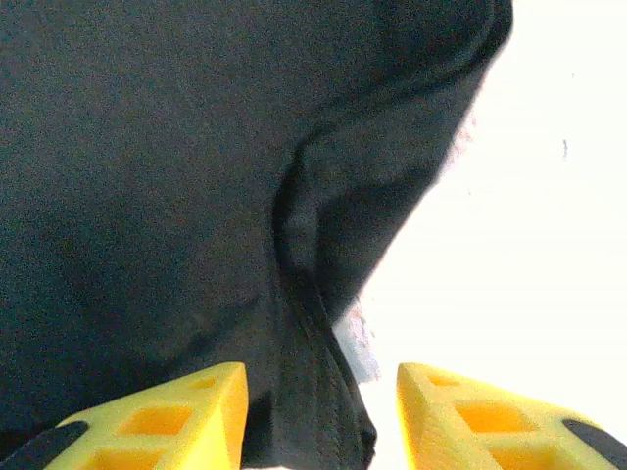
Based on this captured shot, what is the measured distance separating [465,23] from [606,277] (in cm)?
9.8

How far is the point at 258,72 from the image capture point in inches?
5.94

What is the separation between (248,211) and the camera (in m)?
0.161

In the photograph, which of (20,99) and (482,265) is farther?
(20,99)

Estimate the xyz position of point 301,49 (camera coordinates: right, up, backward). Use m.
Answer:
(-0.005, 0.072, -0.145)

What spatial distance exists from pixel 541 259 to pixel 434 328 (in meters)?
0.045

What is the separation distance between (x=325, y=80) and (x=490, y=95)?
5.8cm

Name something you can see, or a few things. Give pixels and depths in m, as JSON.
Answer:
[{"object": "shirt", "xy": [147, 148], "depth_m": 0.170}]

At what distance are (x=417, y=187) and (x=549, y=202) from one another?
0.144 feet

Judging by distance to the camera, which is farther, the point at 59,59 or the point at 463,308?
the point at 59,59

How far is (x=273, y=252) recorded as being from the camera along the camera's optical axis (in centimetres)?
15.9

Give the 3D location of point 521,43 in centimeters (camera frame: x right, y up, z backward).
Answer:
(6.8, 6.4, -12.4)

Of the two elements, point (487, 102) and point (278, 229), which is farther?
point (278, 229)

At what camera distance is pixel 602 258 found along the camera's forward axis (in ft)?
0.419

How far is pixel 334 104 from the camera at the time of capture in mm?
144

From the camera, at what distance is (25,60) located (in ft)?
0.595

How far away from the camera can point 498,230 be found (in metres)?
0.136

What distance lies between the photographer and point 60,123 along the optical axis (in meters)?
0.182
